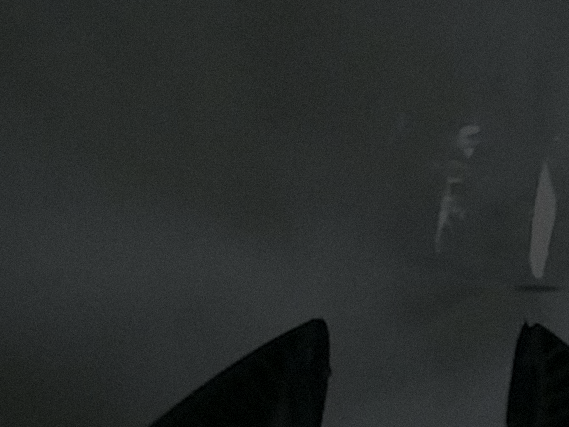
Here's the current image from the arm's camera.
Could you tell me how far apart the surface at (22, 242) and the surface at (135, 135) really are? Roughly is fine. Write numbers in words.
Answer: Thirty-three millimetres.
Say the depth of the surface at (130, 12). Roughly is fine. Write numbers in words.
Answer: One hundred thirty-eight millimetres.
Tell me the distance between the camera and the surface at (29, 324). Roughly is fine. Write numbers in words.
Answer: One hundred sixty-three millimetres.
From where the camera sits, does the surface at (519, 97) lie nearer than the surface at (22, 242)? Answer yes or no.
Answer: Yes.
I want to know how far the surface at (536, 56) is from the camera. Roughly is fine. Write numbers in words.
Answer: One hundred thirty-one millimetres.
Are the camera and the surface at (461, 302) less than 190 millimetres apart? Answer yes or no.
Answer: Yes.
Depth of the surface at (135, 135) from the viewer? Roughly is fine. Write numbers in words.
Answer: One hundred forty-six millimetres.
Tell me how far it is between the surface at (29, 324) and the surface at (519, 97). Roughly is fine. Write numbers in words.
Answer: One hundred seven millimetres.
